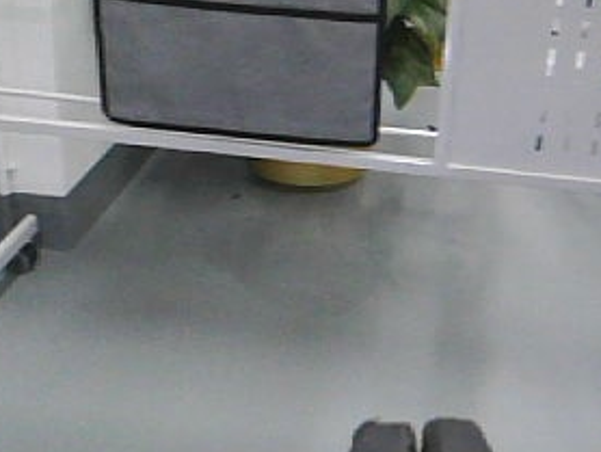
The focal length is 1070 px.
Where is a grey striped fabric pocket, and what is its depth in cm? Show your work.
Position in the image: (232, 29)
Edges: (97, 15), (378, 44)
Apparent size = √((378 − 97)² + (44 − 15)²) = 282 px
Actual size ≈ 39.4 cm
Distance = focal length × actual size ÷ apparent size = 1070 × 39.4 ÷ 282 = 149.5 cm
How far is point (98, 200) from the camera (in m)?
2.216
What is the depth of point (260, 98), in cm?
152.2
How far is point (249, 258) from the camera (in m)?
2.155
